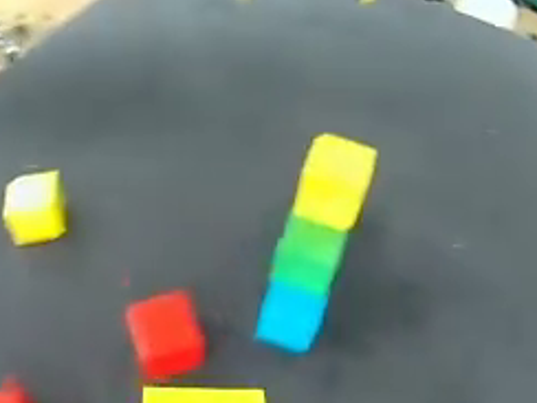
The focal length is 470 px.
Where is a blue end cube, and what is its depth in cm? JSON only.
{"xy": [289, 318], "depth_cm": 23.6}
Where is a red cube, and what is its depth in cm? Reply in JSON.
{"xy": [163, 327], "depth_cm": 23.0}
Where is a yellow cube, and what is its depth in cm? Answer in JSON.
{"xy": [36, 216], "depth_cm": 27.6}
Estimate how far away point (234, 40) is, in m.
0.452
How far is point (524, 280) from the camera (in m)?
0.282
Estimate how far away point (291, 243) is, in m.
0.226
